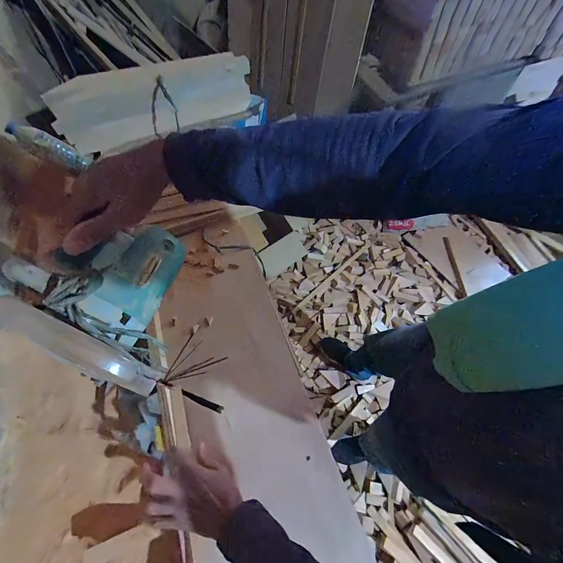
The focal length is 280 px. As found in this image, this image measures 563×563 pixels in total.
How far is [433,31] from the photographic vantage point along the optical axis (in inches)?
53.46

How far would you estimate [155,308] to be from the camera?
0.45 meters

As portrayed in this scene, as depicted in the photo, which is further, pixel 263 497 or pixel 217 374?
pixel 217 374

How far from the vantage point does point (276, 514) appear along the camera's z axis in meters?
0.52

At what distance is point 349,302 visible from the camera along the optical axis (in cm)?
154.5

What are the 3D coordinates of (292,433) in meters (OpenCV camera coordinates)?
(0.023, 0.327, 0.612)

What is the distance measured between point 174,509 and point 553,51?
2.51m

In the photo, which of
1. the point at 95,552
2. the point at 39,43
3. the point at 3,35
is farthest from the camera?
the point at 39,43

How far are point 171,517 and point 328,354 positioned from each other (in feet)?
3.54

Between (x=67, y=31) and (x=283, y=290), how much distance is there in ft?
4.75

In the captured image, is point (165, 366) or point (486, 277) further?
point (486, 277)

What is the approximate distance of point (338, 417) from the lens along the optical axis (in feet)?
4.26

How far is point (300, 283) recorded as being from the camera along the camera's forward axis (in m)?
1.55

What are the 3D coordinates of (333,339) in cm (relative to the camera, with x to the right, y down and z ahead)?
(26.9, 30.0, 147.2)

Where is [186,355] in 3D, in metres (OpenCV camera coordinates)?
(-0.217, 0.171, 0.647)

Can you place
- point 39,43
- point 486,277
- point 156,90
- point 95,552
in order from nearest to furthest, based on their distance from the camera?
point 95,552
point 156,90
point 39,43
point 486,277

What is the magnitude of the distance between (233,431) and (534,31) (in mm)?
2227

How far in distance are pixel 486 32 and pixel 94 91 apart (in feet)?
5.78

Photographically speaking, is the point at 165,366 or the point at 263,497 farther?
the point at 165,366

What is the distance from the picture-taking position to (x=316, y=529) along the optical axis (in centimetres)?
51.1

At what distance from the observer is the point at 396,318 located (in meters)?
1.53

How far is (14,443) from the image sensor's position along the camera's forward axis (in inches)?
24.18
